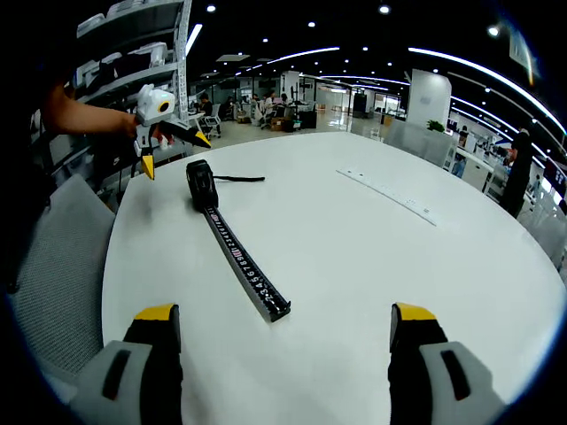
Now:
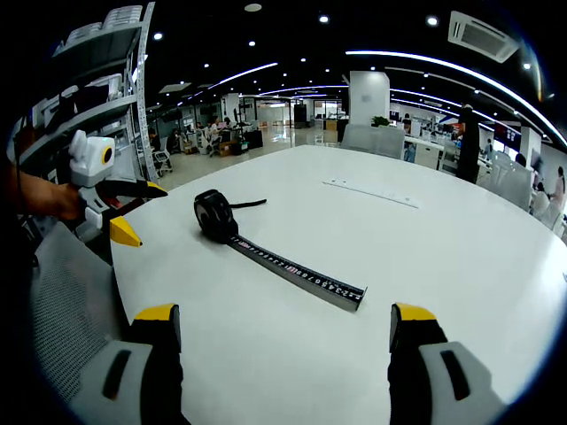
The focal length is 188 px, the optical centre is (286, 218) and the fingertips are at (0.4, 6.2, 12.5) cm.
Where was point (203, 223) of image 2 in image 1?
[191, 190]
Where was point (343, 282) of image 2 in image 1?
[273, 285]
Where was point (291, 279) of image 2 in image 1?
[232, 263]
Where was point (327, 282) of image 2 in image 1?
[258, 278]
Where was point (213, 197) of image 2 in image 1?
[199, 167]
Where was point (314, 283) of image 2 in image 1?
[245, 275]
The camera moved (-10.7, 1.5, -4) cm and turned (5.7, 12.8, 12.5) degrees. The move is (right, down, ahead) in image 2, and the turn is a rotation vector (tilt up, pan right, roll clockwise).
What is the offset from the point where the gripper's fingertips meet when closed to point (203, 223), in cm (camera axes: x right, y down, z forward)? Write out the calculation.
In image 1: (191, 190)
Lens distortion: too large to triangulate
Depth ≈ 32.6 cm
Right of the camera ≈ -15.6 cm
Down from the camera ≈ 0.9 cm
From the fingertips = (right, down, depth) − fingertips = (-15.6, 0.9, 32.6) − (0.4, 6.2, 12.5) = (-16.0, -5.3, 20.1) cm
If I closed now, would that point be between the fingertips? no
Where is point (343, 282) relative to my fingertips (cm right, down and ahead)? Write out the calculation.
In image 1: (273, 285)
Lens distortion: small
With the camera's turn undone = (273, 285) rotated by (-5.7, -12.8, -12.5) degrees = (247, 316)
Shift in x = 247 − 343 = -96 px
Pixels from centre = 247 − 286 = -39 px
Depth = (focal length × move right − pixels from centre × move ahead) ÷ shift = (188 × (-10.7) − (-39) × (-4)) ÷ (-96) = (-2011.6 − 156) ÷ (-96) = -2167.6 ÷ (-96) = 22.6 cm
Right of the camera ≈ 7.3 cm
Down from the camera ≈ 8.3 cm
From the fingertips = (right, down, depth) − fingertips = (7.3, 8.3, 22.6) − (0.4, 6.2, 12.5) = (6.9, 2.1, 10.1) cm
If I closed now, would that point be between the fingertips? no
